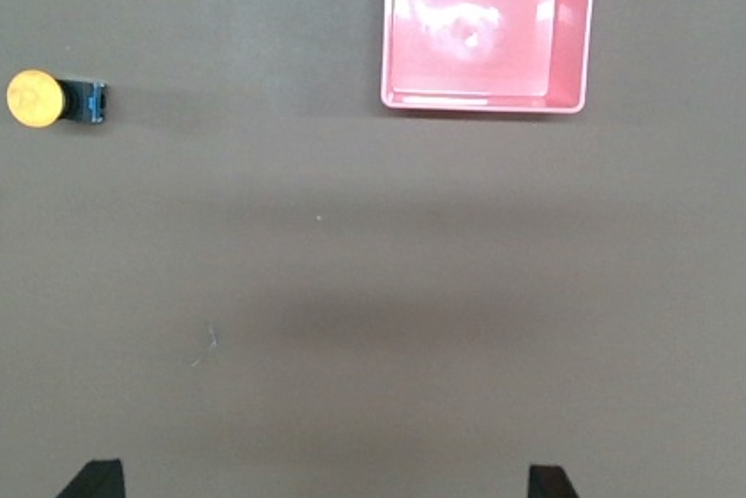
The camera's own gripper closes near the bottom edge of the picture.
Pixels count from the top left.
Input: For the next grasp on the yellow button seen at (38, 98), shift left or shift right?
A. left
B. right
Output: A
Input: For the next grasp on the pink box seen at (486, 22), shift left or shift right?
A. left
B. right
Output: B
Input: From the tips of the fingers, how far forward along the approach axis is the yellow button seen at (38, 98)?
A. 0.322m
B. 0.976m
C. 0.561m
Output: A
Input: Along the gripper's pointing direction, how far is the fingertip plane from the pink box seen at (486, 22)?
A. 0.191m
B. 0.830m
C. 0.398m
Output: C
